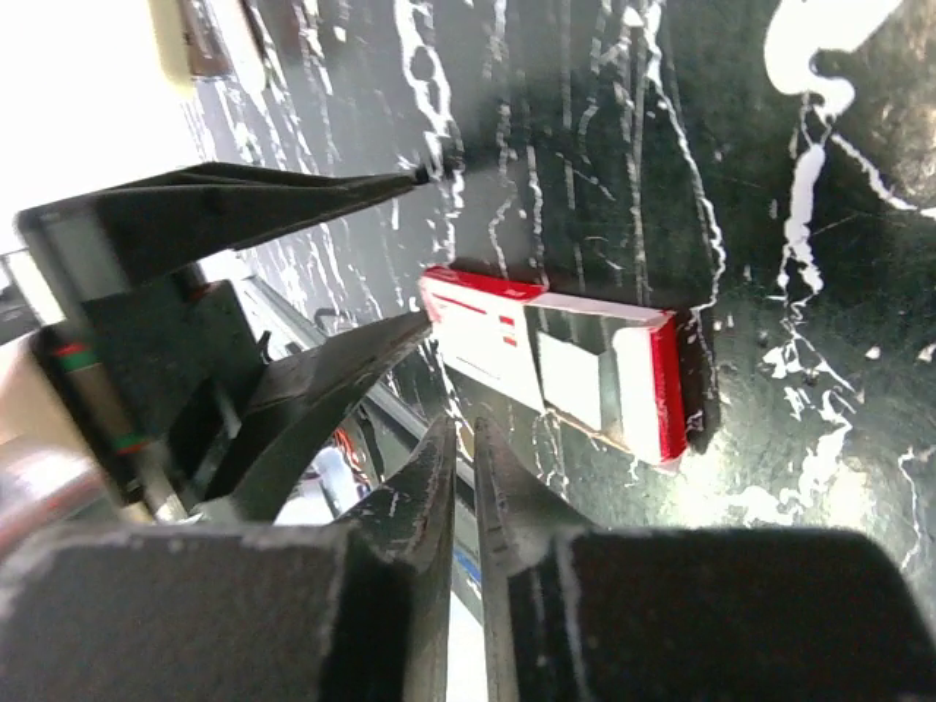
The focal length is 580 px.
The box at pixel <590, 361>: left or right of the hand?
right

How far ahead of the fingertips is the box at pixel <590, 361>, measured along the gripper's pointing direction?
0.02 metres

